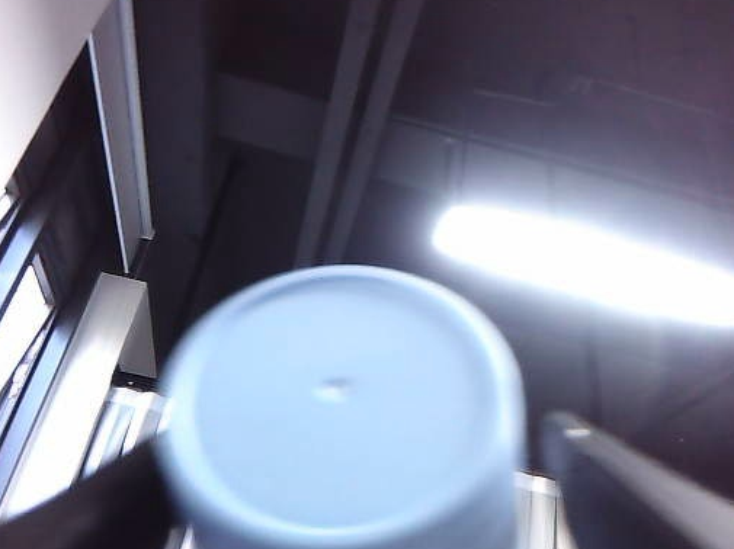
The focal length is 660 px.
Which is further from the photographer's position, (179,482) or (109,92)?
(109,92)

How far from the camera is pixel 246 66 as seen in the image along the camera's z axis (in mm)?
3293

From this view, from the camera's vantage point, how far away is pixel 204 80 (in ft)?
10.005

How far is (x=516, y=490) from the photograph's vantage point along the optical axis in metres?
0.104

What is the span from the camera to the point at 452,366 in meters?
0.111

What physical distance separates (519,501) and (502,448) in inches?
0.53

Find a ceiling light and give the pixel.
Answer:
(606, 263)

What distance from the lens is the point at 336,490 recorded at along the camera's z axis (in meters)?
0.095

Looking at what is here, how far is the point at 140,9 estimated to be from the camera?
2.799m

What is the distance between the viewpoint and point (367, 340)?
116 millimetres

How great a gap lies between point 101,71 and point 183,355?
9.902 ft

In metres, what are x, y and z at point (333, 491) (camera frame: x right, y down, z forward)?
(-0.005, 0.032, 0.095)

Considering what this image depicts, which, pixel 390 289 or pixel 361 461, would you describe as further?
pixel 390 289

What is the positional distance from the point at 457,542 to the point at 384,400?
0.081 ft

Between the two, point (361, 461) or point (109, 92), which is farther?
point (109, 92)

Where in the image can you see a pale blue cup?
(345, 404)

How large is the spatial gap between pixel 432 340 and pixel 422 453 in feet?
0.074

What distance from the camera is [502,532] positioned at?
10.0 centimetres

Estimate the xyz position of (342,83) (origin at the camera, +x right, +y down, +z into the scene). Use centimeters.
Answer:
(-11.0, -84.9, 298.2)
